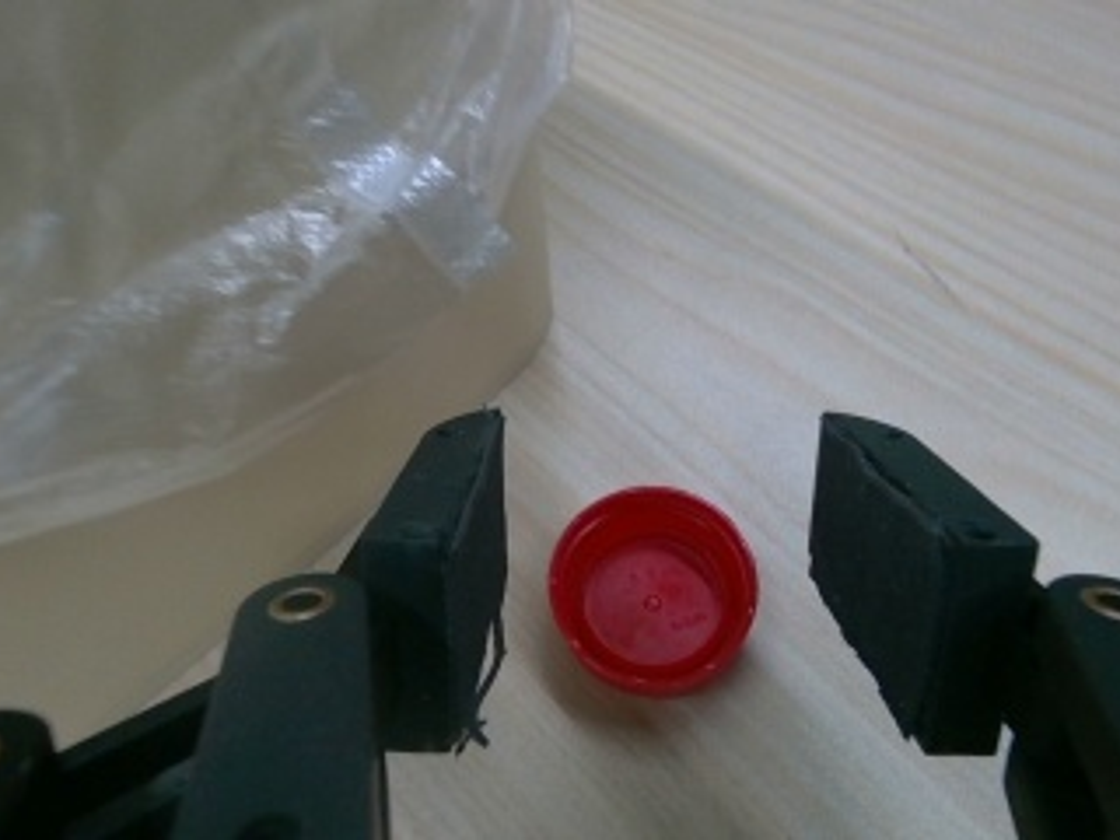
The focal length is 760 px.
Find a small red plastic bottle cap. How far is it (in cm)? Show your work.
Pixel: (652, 586)
Edges: (558, 542), (743, 635)
Size in pixels = √((743 − 558)² + (635 − 542)²) = 207 px
Real size ≈ 3.3 cm
Depth = focal length × real size ÷ size in pixels = 760 × 3.3 ÷ 207 = 12.1 cm
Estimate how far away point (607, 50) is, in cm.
21.9
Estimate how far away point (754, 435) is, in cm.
14.7
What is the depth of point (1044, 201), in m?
0.175
